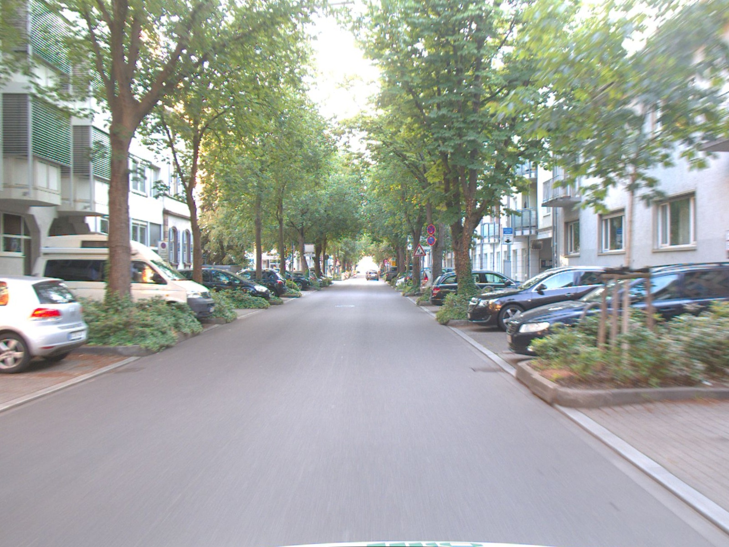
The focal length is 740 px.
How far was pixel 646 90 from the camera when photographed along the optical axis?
323 inches

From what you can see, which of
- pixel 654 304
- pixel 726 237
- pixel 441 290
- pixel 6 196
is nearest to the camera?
pixel 654 304

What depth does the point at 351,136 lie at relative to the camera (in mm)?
32104

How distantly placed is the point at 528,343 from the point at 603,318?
2.02 m

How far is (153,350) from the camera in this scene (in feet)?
48.3

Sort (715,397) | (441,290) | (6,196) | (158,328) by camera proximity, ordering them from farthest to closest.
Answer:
(441,290) → (6,196) → (158,328) → (715,397)

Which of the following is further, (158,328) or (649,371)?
(158,328)

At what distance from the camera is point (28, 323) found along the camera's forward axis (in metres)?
11.7

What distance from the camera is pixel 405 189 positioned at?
40.1m

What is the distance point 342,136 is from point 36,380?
74.0 feet

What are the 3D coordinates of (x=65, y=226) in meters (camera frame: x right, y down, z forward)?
(-11.93, -1.79, 29.79)

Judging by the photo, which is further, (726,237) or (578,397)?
(726,237)

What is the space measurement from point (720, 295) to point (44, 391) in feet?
33.1

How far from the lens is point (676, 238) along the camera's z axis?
70.7ft

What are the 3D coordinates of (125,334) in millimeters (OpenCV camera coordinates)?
(-4660, 1139, 14528)

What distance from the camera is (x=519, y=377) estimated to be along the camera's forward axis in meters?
10.9

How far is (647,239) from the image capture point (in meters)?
23.3

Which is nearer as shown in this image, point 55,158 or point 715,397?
point 715,397

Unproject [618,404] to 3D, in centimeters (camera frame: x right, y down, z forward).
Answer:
(283, 139, 810)

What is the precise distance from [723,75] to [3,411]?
9.83 metres

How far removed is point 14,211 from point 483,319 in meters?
14.9

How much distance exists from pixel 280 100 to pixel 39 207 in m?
9.72

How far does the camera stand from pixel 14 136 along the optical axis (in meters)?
21.6
